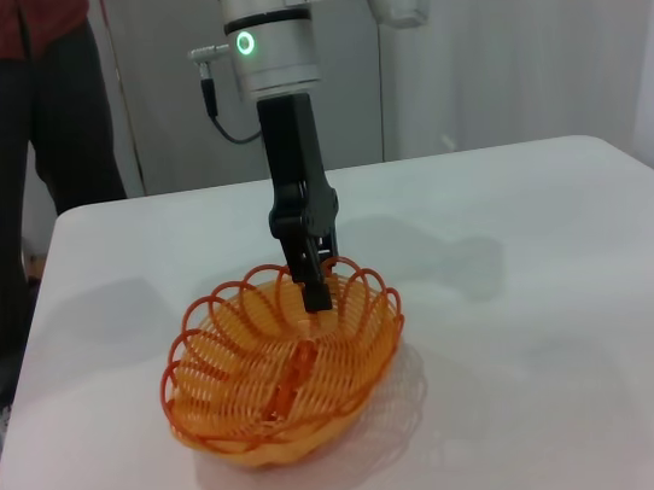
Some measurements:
What's the camera's distance to pixel (367,484)? (in centimeters) No need to be exact. ~41 cm
What is the distance between pixel (442,136) and pixel (587,38), measured point to point? (in centimeters) No need to be exact. ~59 cm
I need the actual distance from pixel (367,484) to pixel (414,419), not the on-screen one. (in centimeters) No need to be exact. ~6 cm
